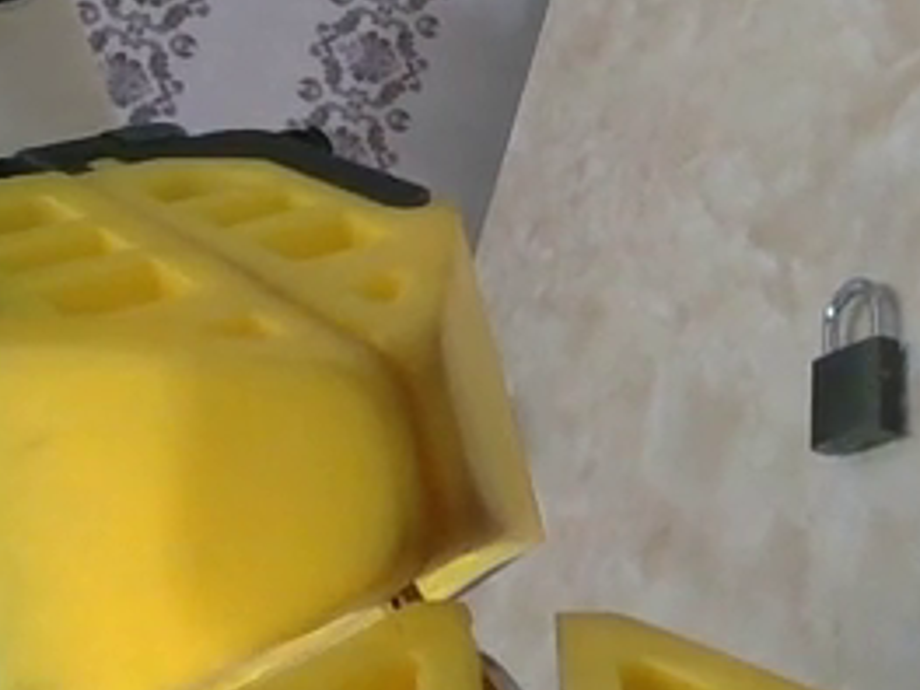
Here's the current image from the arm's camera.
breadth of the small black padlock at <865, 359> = 2.7 centimeters
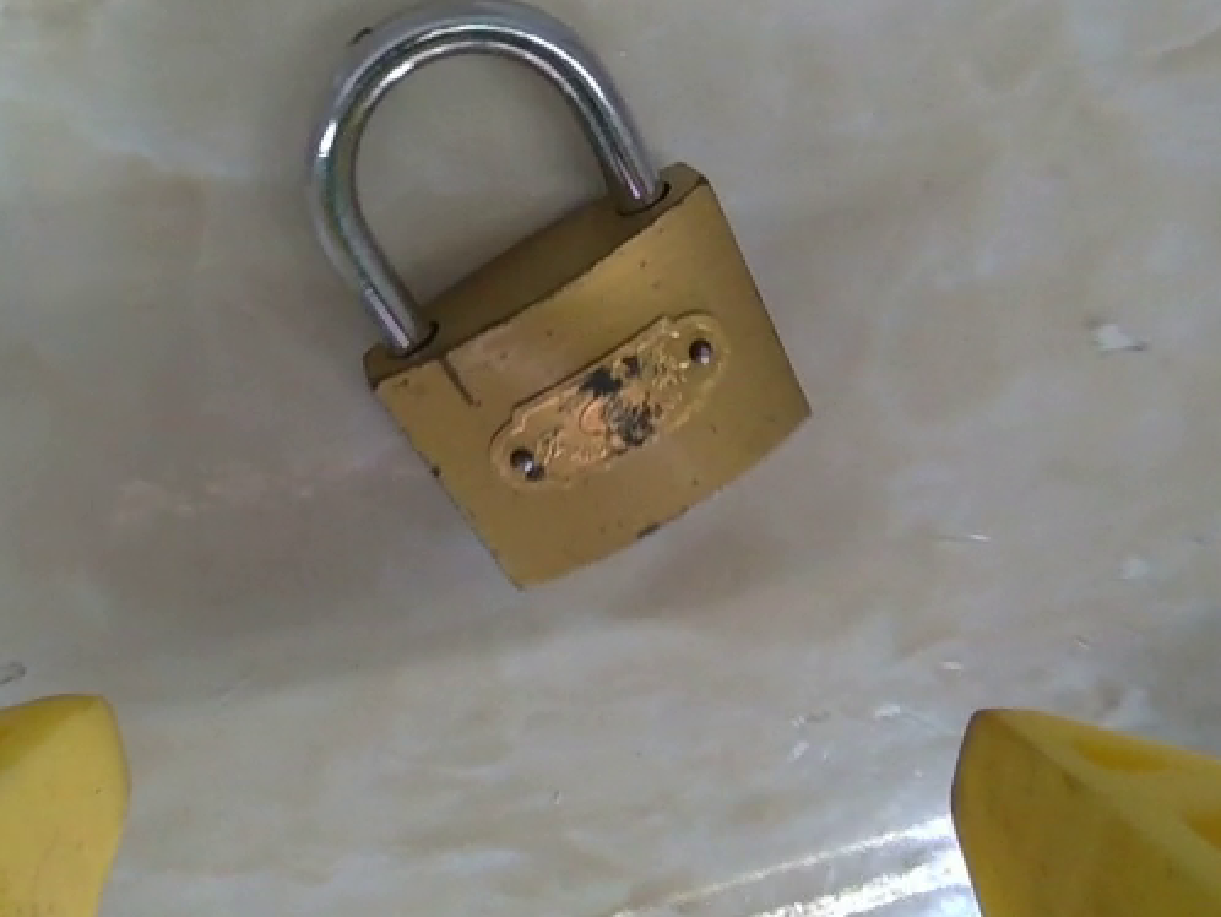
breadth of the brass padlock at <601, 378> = 4.7 centimeters
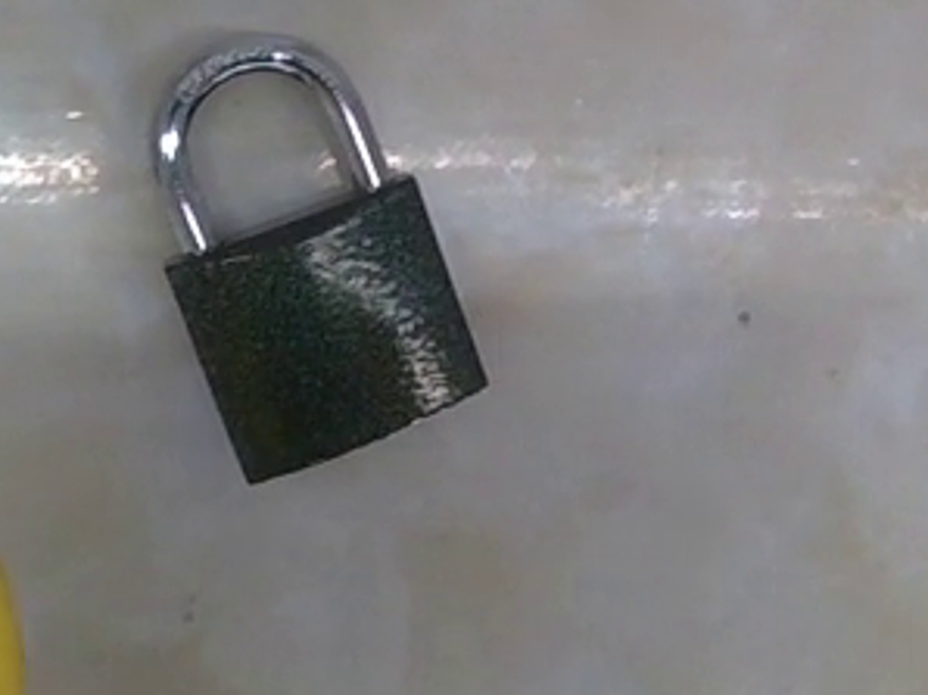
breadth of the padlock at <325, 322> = 3.1 centimeters
